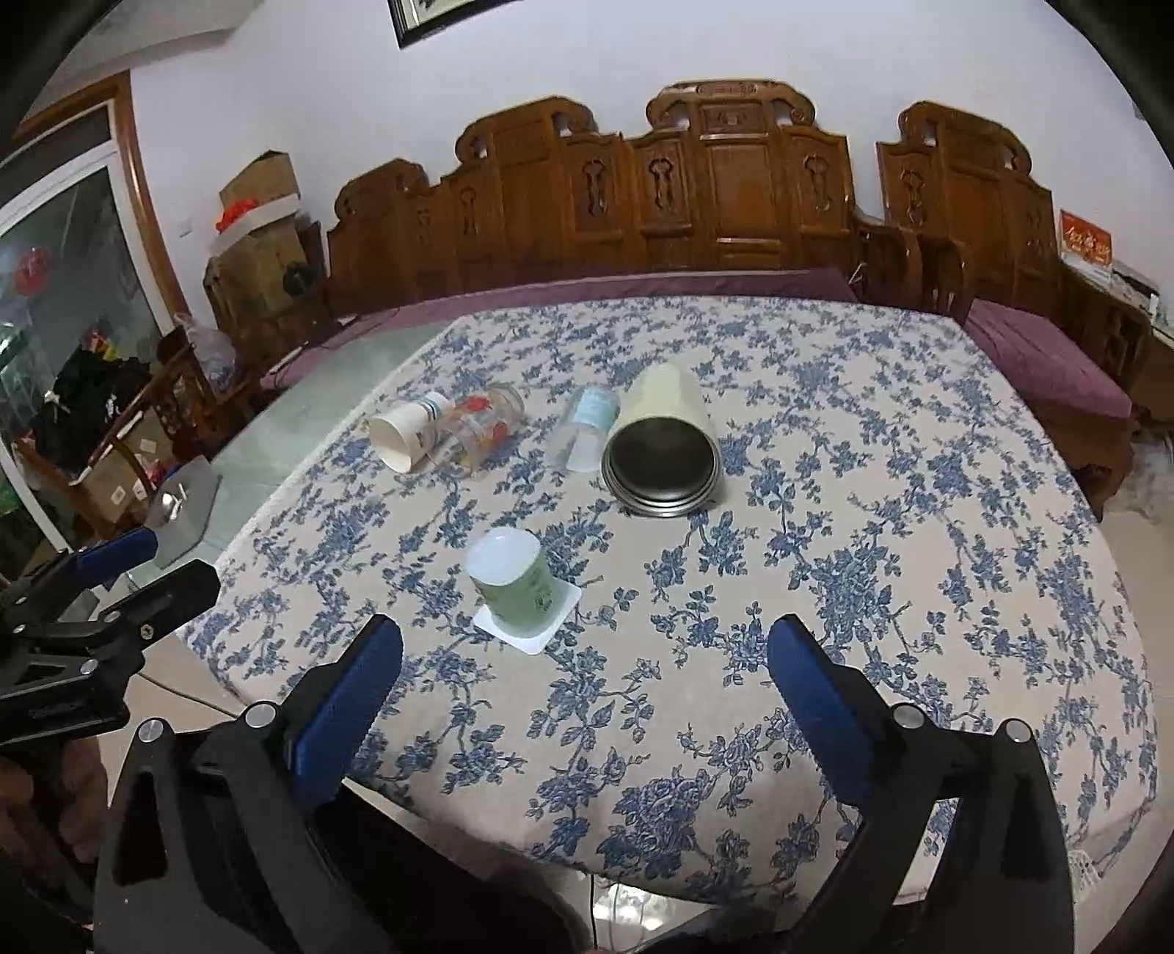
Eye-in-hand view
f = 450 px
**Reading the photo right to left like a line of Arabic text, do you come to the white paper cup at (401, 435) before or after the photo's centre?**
after

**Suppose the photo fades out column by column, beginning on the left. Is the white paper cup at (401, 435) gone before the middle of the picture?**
yes

